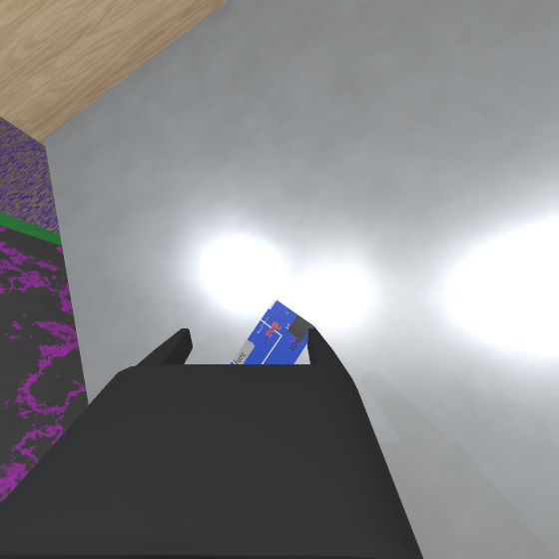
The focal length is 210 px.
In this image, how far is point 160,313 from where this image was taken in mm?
257

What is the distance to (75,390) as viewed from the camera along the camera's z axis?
0.482 metres

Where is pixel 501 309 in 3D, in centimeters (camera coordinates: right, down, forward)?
(18.9, 2.6, 17.7)

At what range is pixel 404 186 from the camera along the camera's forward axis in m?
0.225

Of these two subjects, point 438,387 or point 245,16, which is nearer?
point 438,387

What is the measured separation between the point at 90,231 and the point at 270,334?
0.337m

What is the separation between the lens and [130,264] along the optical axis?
29.0 centimetres

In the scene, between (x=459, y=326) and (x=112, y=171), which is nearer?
(x=459, y=326)

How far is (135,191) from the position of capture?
327 mm

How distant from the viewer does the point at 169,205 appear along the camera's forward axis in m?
0.302

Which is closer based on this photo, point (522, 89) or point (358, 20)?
point (522, 89)

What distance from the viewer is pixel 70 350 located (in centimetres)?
51.9

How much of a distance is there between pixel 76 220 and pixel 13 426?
0.391 m

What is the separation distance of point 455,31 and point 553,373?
39.8cm

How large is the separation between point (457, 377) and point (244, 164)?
0.332 m

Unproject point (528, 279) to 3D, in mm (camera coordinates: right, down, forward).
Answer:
(213, 0, 178)

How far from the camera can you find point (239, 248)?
0.836 ft
